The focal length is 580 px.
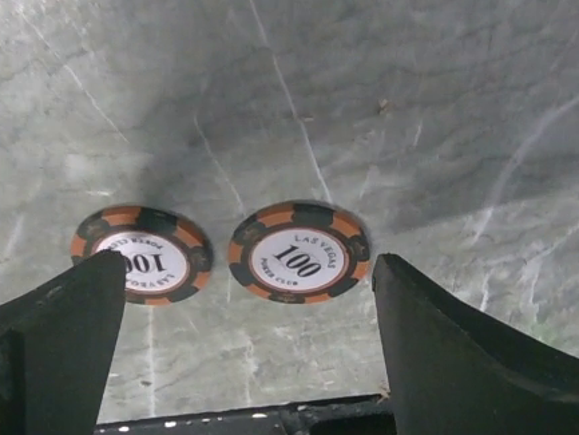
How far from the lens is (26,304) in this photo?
0.333 ft

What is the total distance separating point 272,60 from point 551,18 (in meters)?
0.057

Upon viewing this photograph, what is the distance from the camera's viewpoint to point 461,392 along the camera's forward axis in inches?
3.21

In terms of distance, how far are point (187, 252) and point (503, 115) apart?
8.9cm

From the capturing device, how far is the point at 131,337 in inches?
7.80

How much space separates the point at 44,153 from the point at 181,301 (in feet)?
0.216

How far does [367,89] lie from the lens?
5.03 inches

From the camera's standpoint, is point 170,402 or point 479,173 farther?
point 170,402

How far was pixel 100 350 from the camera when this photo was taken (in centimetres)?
12.9

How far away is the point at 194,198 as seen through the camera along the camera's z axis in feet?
0.497

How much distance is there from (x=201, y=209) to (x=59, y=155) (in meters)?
0.038

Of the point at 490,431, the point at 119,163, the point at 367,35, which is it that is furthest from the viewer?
the point at 119,163

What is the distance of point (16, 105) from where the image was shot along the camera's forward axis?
5.12 inches

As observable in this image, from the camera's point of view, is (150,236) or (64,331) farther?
(150,236)

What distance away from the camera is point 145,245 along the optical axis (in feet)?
0.526

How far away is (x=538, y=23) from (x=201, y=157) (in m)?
0.080

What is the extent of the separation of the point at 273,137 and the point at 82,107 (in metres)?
0.045

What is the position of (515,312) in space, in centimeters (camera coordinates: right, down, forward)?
(7.1, 3.0, 18.8)

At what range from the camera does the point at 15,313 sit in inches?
3.82

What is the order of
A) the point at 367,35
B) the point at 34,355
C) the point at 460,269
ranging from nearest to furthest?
1. the point at 34,355
2. the point at 367,35
3. the point at 460,269

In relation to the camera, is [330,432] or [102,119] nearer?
[102,119]

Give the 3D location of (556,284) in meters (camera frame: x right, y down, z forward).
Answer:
(0.080, 0.020, 0.177)

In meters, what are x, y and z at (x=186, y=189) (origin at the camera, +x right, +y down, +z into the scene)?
(-0.027, -0.007, 0.149)
